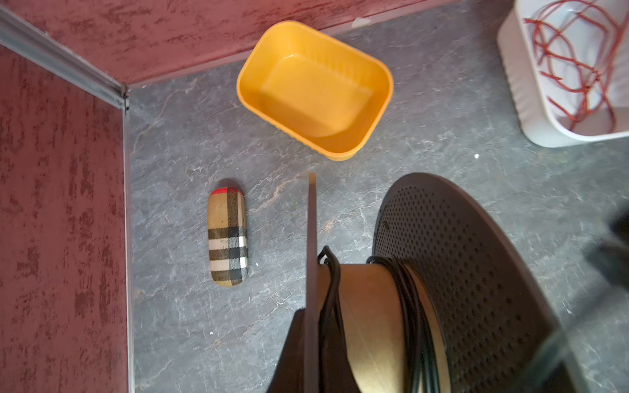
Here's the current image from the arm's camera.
The 3D distance between the white tub @ (521,95) and the grey spool @ (459,271) comes to 0.416 meters.
Of the surface at (402,245) and the surface at (79,22), the one nearer the lens is the surface at (402,245).
The distance separating the surface at (396,262) and the orange tub @ (313,91) is roughly 0.370 meters.
The range from the camera to the orange tub @ (313,91) is 0.424 meters.
The depth at the grey spool @ (459,271) is 0.091 meters.
Looking at the white tub @ (521,95) and the surface at (396,262), the camera sits closer to the surface at (396,262).
Between the surface at (281,366) and the surface at (190,83), the one closer to the camera is the surface at (281,366).
The camera sees the surface at (561,296) at a depth of 0.328 meters.
